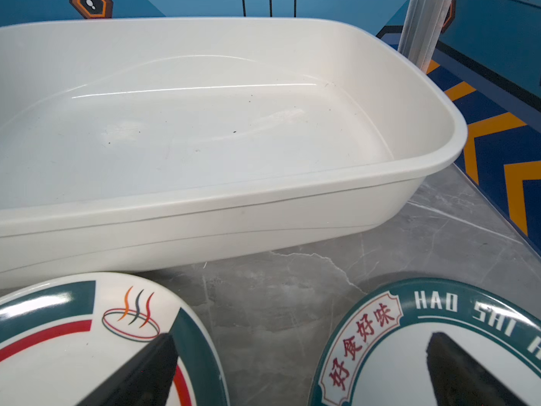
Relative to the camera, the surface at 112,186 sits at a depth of 0.27 m.
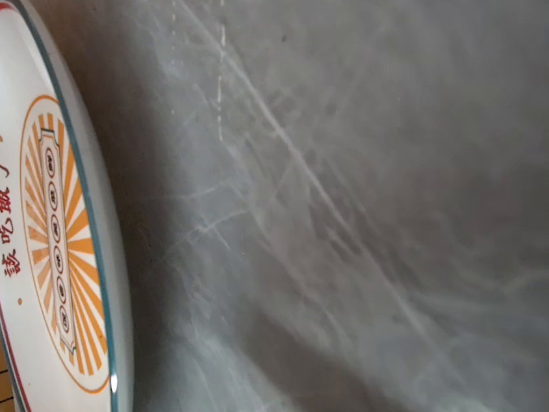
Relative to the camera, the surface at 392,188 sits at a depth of 0.07 m.
